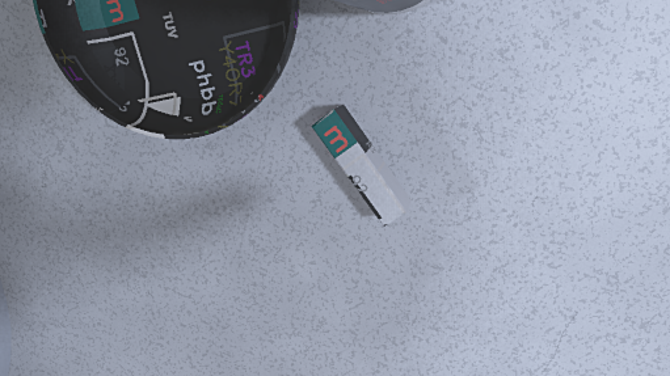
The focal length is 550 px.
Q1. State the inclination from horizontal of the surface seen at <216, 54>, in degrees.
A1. 0

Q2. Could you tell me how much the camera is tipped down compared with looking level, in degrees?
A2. 71

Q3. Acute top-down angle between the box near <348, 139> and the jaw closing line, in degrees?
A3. 55

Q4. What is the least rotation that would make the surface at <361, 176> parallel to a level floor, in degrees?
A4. 0

